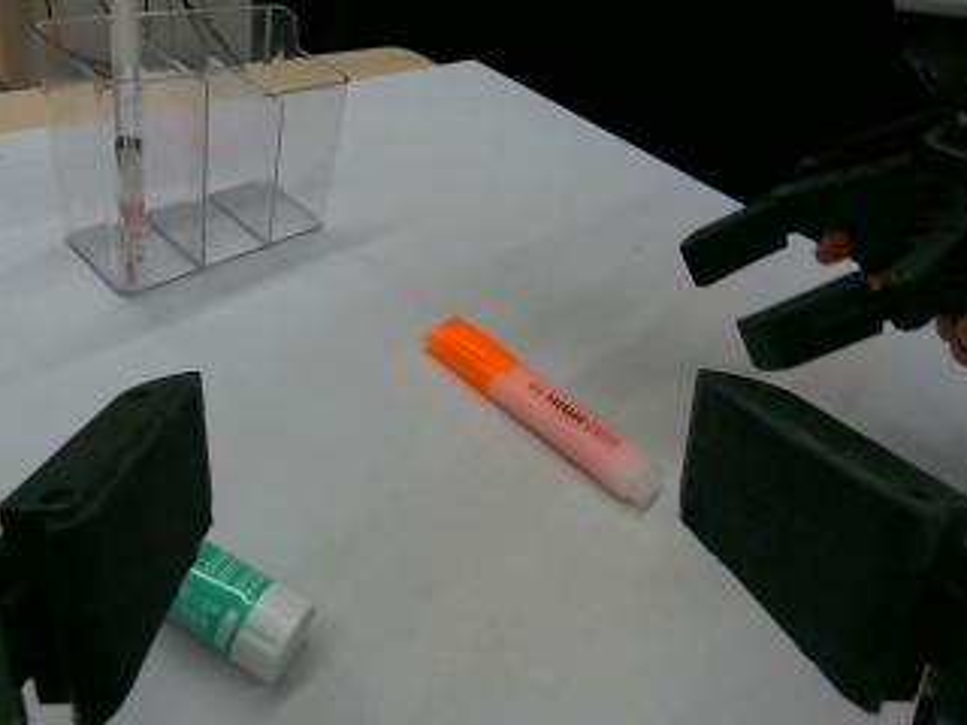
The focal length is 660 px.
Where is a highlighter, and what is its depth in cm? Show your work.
Position in the image: (605, 454)
Edge pixels: (436, 327), (654, 490)
Size in the image = sqrt((654 - 436)**2 + (490 - 327)**2) = 272 px
Actual size ~ 12.0 cm
Distance from the camera = focal length * actual size / size in the image = 660 * 12.0 / 272 = 29.1 cm
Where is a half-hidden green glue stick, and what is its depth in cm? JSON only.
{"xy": [234, 608], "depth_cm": 18.7}
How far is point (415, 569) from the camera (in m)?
0.234
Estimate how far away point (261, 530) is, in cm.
23.2
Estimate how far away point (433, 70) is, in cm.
60.6
